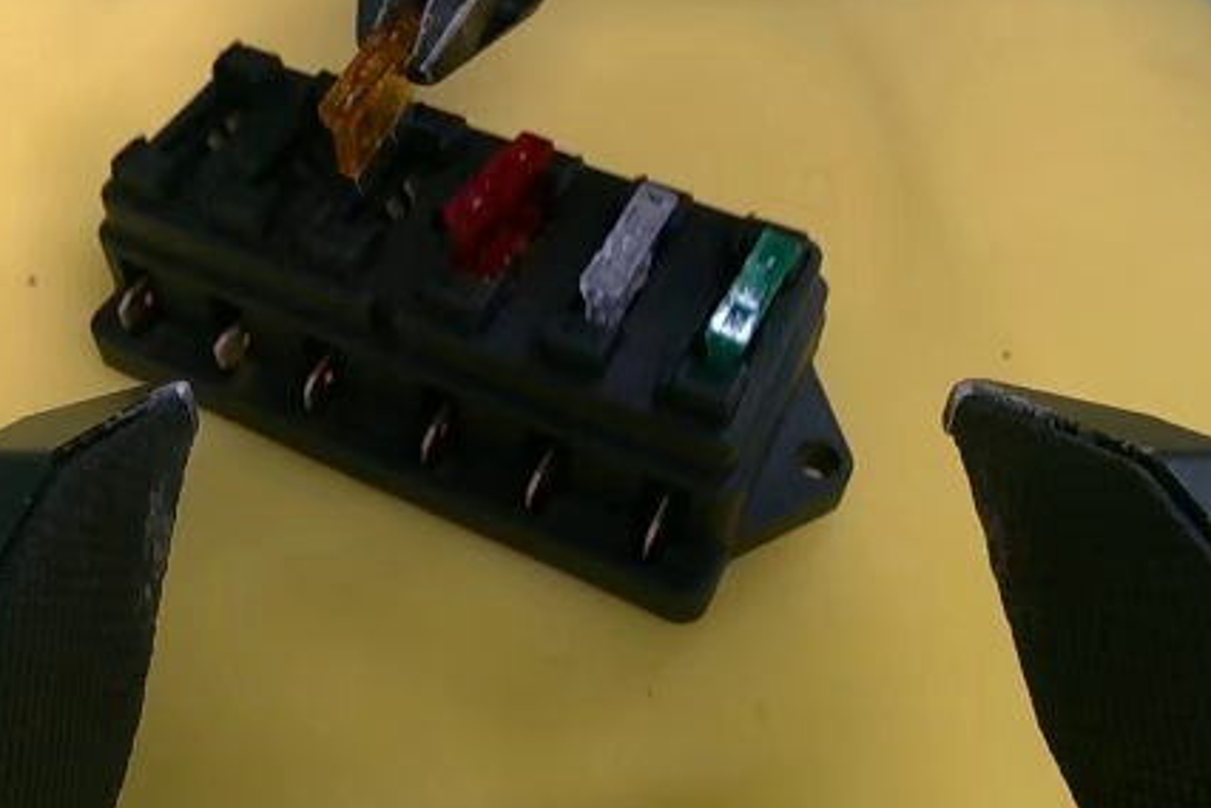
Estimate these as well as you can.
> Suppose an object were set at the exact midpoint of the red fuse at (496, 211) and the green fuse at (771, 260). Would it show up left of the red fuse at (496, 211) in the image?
No.
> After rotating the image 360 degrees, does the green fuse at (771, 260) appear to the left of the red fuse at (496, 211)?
No.
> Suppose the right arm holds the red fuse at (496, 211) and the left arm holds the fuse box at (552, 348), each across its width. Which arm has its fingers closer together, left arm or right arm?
Right arm.
